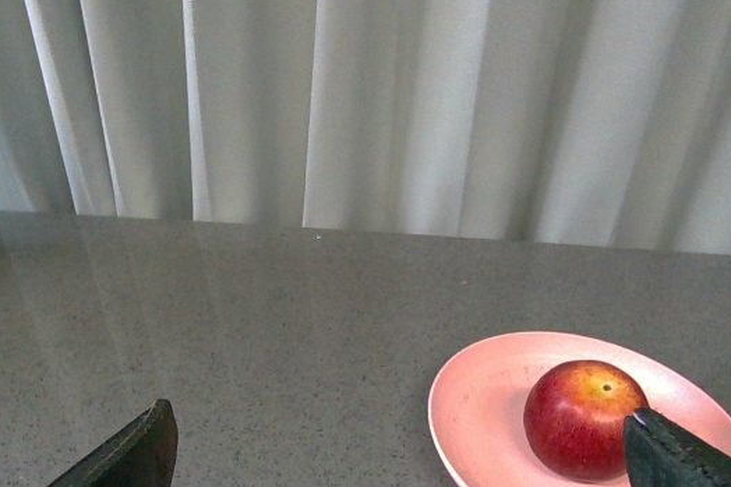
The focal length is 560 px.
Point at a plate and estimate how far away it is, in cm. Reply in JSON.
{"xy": [501, 459], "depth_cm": 40.0}
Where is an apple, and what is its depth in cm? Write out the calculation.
Pixel: (582, 399)
Edges: (562, 474), (601, 362)
Apparent size = √((601 − 562)² + (474 − 362)²) = 119 px
Actual size ≈ 7.9 cm
Depth = focal length × actual size ÷ apparent size = 560 × 7.9 ÷ 119 = 37.2 cm
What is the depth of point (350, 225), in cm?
75.4
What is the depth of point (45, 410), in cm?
44.8
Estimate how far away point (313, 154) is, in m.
0.680
